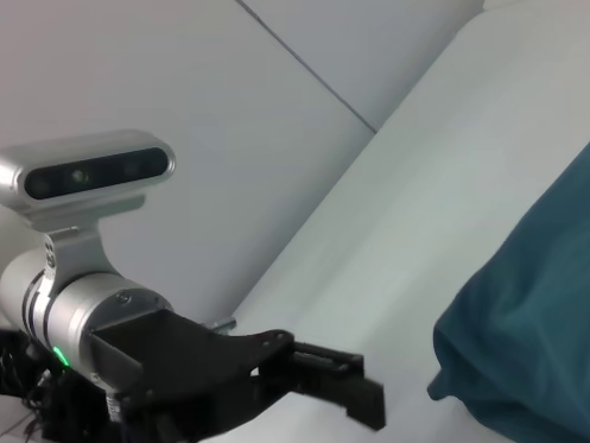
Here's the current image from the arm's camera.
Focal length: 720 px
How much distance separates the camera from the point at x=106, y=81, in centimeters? 79.5 centimeters
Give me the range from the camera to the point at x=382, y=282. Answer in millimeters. 565 millimeters
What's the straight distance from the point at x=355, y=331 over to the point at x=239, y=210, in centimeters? 34.9 centimeters
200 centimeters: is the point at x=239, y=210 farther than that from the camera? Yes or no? no
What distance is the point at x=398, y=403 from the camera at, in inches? 17.4 inches
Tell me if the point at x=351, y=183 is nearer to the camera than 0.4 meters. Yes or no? no
